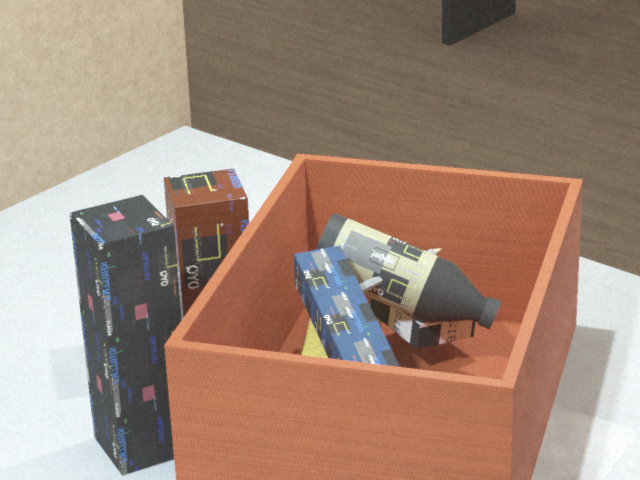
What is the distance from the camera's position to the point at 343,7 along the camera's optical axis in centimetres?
509.2

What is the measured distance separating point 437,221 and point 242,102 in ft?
8.993

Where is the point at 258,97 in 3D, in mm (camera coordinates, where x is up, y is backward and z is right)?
(377, -4492, -163)

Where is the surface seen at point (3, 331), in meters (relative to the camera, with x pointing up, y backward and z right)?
(-0.098, -1.815, -0.338)

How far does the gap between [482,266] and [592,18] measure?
3.298 m

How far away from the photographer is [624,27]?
4869 millimetres

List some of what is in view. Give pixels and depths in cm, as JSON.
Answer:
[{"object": "box", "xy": [127, 326], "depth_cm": 150.8}]

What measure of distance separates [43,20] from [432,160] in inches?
84.90

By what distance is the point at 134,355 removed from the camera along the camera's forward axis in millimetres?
1524

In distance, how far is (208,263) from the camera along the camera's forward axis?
167.9 centimetres

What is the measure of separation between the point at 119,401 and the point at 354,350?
22.0cm

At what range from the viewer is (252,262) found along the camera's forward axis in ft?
5.357

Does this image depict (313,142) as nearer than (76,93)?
No

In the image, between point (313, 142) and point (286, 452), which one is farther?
point (313, 142)

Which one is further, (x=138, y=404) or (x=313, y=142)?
(x=313, y=142)

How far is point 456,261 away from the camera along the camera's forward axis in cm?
178.1

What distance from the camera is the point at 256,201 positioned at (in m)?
2.076

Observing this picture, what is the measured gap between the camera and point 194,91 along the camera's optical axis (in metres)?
4.543
